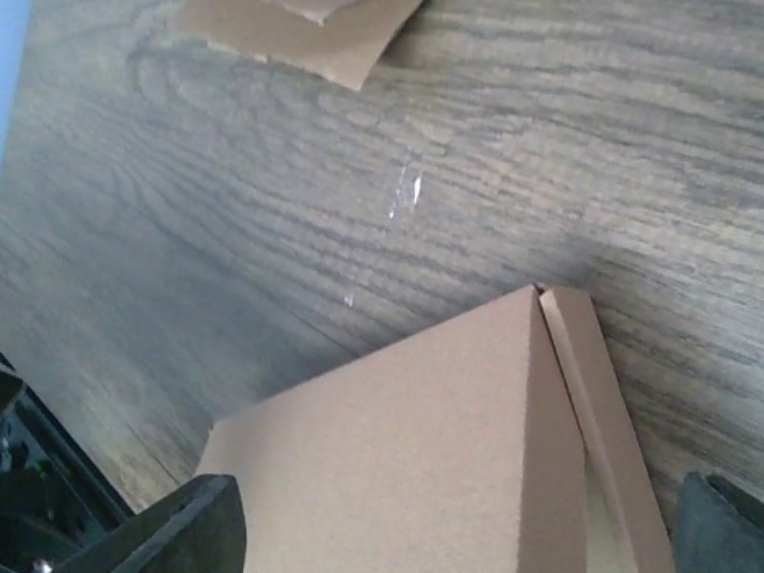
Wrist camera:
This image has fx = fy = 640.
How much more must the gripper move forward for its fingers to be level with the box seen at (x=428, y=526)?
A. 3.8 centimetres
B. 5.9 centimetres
B
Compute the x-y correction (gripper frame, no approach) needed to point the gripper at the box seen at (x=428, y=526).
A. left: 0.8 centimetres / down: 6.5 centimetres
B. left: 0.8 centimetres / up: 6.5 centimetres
A
